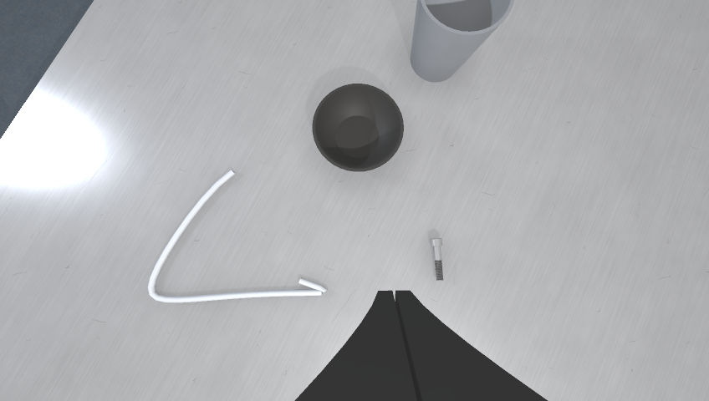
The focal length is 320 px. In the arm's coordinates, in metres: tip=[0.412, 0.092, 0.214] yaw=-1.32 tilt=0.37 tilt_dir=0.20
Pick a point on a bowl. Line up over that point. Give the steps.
Bowl: at (358, 127)
Going straight down, the gripper lands at: (361, 255)
Offset right in the picture ≈ -0.003 m
Offset up in the picture ≈ 0.141 m
Picture right, in the arm's axes = (cos(yaw), sin(yaw)) = (cos(-1.32), sin(-1.32)) = (0.248, -0.969)
Picture up, in the arm's axes = (-sin(yaw), cos(yaw)) = (0.969, 0.248)
Move = offset right × picture right + offset up × picture up = -0.003 × (0.248, -0.969) + 0.141 × (0.969, 0.248) = (0.136, 0.038) m
Goal = tip + move = (0.412, 0.092) + (0.136, 0.038) = (0.548, 0.130) m
Distance to move = √(0.136² + 0.038²) = 0.141 m
Lined up to begin with (within 0.02 m)? 0.141 ≥ 0.02, so no
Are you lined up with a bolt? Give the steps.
Bolt: at (437, 257)
Going straight down, the gripper lands at: (361, 255)
Offset right in the picture ≈ 0.079 m
Offset up in the picture ≈ -0.003 m
Picture right, in the arm's axes = (cos(yaw), sin(yaw)) = (cos(-1.32), sin(-1.32)) = (0.248, -0.969)
Picture up, in the arm's axes = (-sin(yaw), cos(yaw)) = (0.969, 0.248)
Move = offset right × picture right + offset up × picture up = 0.079 × (0.248, -0.969) + (-0.003) × (0.969, 0.248) = (0.017, -0.077) m
Goal = tip + move = (0.412, 0.092) + (0.017, -0.077) = (0.429, 0.015) m
Distance to move = √(0.017² + (-0.077)²) = 0.079 m
Lined up (within 0.02 m)? 0.079 ≥ 0.02, so no
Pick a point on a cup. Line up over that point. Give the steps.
Cup: at (447, 43)
Going straight down, the gripper lands at: (361, 255)
Offset right in the picture ≈ 0.074 m
Offset up in the picture ≈ 0.188 m
Picture right, in the arm's axes = (cos(yaw), sin(yaw)) = (cos(-1.32), sin(-1.32)) = (0.248, -0.969)
Picture up, in the arm's axes = (-sin(yaw), cos(yaw)) = (0.969, 0.248)
Move = offset right × picture right + offset up × picture up = 0.074 × (0.248, -0.969) + 0.188 × (0.969, 0.248) = (0.201, -0.025) m
Goal = tip + move = (0.412, 0.092) + (0.201, -0.025) = (0.613, 0.067) m
Distance to move = √(0.201² + (-0.025)²) = 0.203 m
Lined up to begin with (within 0.02 m)? 0.203 ≥ 0.02, so no
